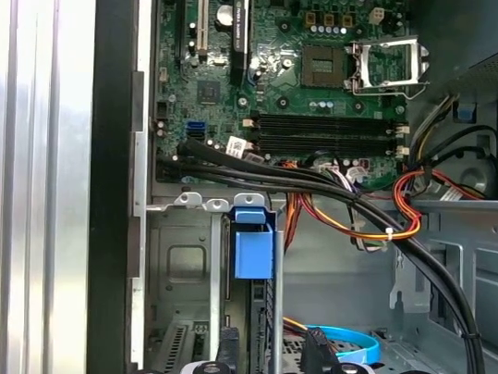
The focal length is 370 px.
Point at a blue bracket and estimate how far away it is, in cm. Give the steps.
Location: (254, 246)
Edges: (254, 207), (254, 279)
Size in the image = 279 - 207 = 72 px
Actual size ≈ 4.0 cm
Distance from the camera = focal length × actual size / size in the image = 370 × 4.0 / 72 = 20.6 cm
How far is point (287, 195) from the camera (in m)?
0.291
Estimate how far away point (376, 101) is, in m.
0.360
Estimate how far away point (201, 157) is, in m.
0.287
